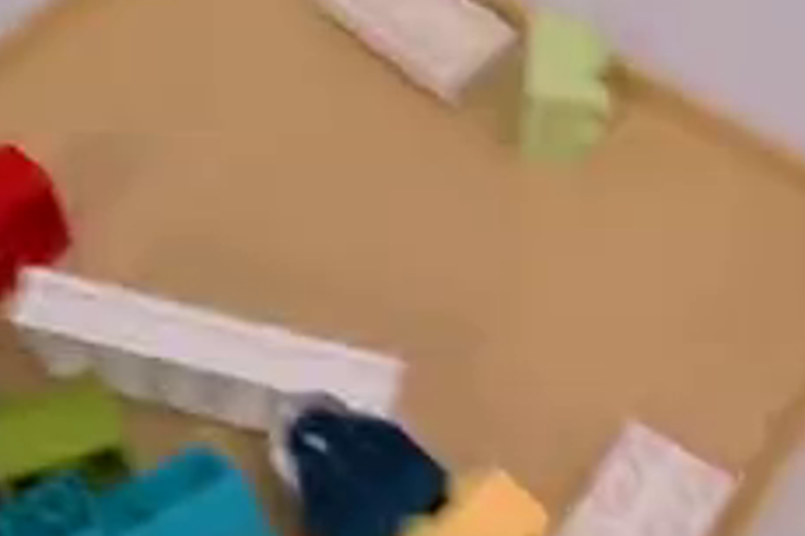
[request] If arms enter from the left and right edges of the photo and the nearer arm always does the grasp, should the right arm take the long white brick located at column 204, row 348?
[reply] no
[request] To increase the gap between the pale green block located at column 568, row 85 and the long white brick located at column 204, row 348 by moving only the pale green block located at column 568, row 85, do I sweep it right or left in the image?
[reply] right
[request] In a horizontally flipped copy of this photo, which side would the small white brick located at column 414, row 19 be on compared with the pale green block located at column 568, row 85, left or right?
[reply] right
